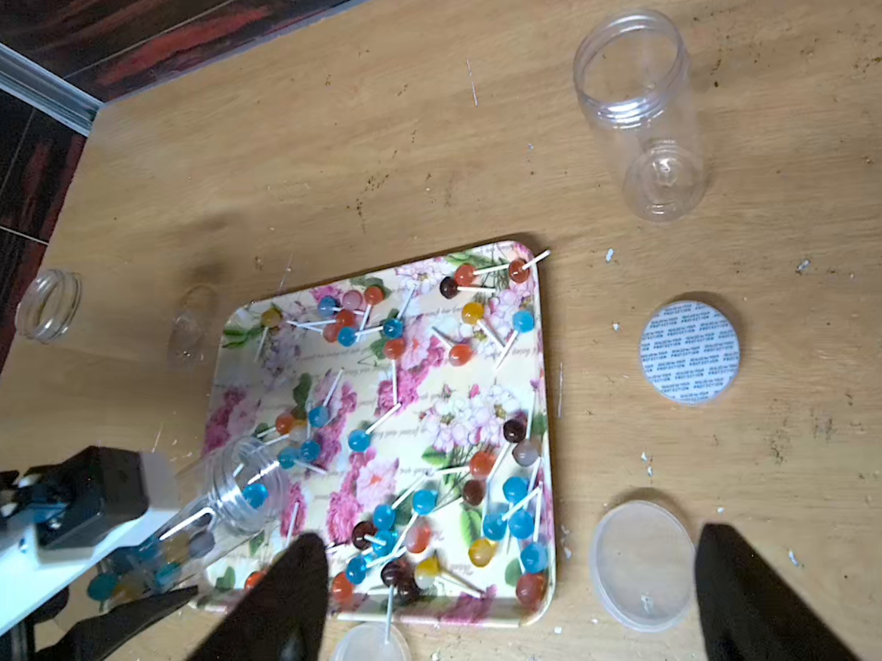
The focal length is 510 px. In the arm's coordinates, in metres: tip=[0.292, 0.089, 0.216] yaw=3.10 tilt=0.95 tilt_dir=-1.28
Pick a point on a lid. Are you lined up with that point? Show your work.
Lid: at (641, 560)
Going straight down, the gripper lands at: (667, 527)
Offset right in the image ≈ -0.014 m
Offset up in the image ≈ -0.015 m
Image right, in the arm's axes = (cos(yaw), sin(yaw)) = (cos(3.10), sin(3.10)) = (-0.999, 0.042)
Image up, in the arm's axes = (-sin(yaw), cos(yaw)) = (-0.042, -0.999)
Move = offset right × image right + offset up × image up = -0.014 × (-0.999, 0.042) + (-0.015) × (-0.042, -0.999) = (0.015, 0.014) m
Target = tip + move = (0.292, 0.089) + (0.015, 0.014) = (0.307, 0.103) m
Length of the move = √(0.015² + 0.014²) = 0.021 m
Lined up (within 0.02 m)? 0.021 ≥ 0.02, so no
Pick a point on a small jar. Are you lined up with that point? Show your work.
Small jar: at (631, 59)
Going straight down, the gripper lands at: (667, 527)
Offset right in the image ≈ 0.022 m, ignoring height (the point only appears left of the landing spot because of the viewpoint)
Offset up in the image ≈ 0.190 m
Image right, in the arm's axes = (cos(yaw), sin(yaw)) = (cos(3.10), sin(3.10)) = (-0.999, 0.042)
Image up, in the arm's axes = (-sin(yaw), cos(yaw)) = (-0.042, -0.999)
Move = offset right × image right + offset up × image up = 0.022 × (-0.999, 0.042) + 0.190 × (-0.042, -0.999) = (-0.030, -0.189) m
Target = tip + move = (0.292, 0.089) + (-0.030, -0.189) = (0.262, -0.100) m
Length of the move = √((-0.030)² + (-0.189)²) = 0.191 m
Lined up (within 0.02 m)? 0.191 ≥ 0.02, so no
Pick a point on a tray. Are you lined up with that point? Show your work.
Tray: at (279, 368)
Going straight down, the gripper lands at: (667, 527)
Offset right in the image ≈ -0.296 m
Offset up in the image ≈ 0.104 m
Image right, in the arm's axes = (cos(yaw), sin(yaw)) = (cos(3.10), sin(3.10)) = (-0.999, 0.042)
Image up, in the arm's axes = (-sin(yaw), cos(yaw)) = (-0.042, -0.999)
Move = offset right × image right + offset up × image up = -0.296 × (-0.999, 0.042) + 0.104 × (-0.042, -0.999) = (0.291, -0.116) m
Target = tip + move = (0.292, 0.089) + (0.291, -0.116) = (0.583, -0.027) m
Length of the move = √(0.291² + (-0.116)²) = 0.313 m
Lined up (within 0.02 m)? 0.313 ≥ 0.02, so no
